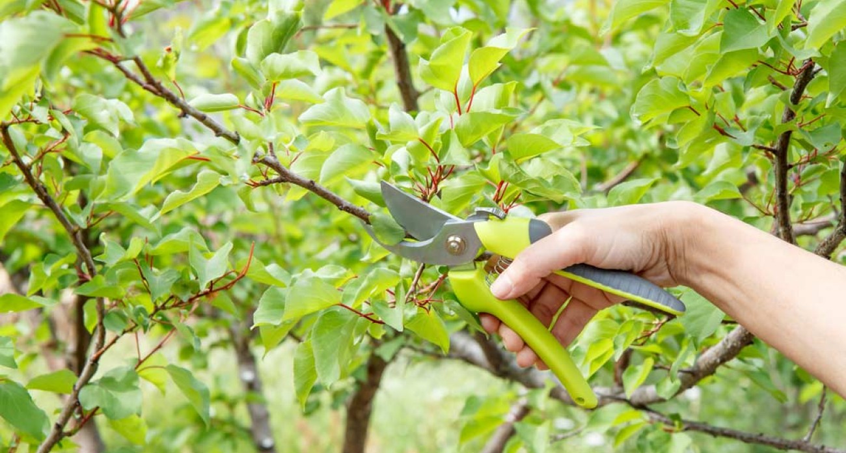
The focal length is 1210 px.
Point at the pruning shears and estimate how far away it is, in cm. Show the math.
Location: (507, 245)
Edges: (382, 196), (679, 313)
Span in pixels = √((679 − 382)² + (313 − 196)²) = 319 px
Actual span ≈ 20.2 cm
Depth = focal length × actual span / span in pixels = 1210 × 20.2 / 319 = 76.6 cm
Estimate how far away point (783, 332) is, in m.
0.745
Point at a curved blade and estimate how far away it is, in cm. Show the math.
Location: (437, 245)
Edges: (373, 239), (481, 244)
Span in pixels = √((481 − 373)² + (244 − 239)²) = 108 px
Actual span ≈ 6.8 cm
Depth = focal length × actual span / span in pixels = 1210 × 6.8 / 108 = 76.2 cm
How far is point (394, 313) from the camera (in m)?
0.722
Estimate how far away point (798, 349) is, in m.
0.740
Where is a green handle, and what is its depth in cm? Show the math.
Location: (586, 274)
Edges: (476, 224), (684, 310)
Span in pixels = √((684 − 476)² + (310 − 224)²) = 225 px
Actual span ≈ 14.1 cm
Depth = focal length × actual span / span in pixels = 1210 × 14.1 / 225 = 75.8 cm
